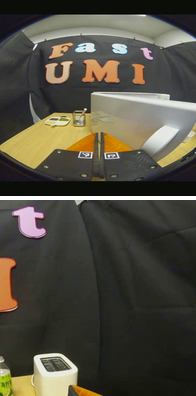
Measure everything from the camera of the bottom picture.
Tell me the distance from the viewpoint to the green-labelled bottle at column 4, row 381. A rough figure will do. Looks like 36 centimeters.
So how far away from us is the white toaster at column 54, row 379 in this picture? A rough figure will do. It's 38 centimeters away.
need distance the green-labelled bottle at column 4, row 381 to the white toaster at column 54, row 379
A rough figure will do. Around 17 centimeters.
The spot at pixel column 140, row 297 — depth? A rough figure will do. Approximately 79 centimeters.
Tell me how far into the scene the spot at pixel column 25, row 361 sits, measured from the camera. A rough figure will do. I'd estimate 66 centimeters.
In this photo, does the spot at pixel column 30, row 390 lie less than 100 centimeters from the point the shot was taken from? yes
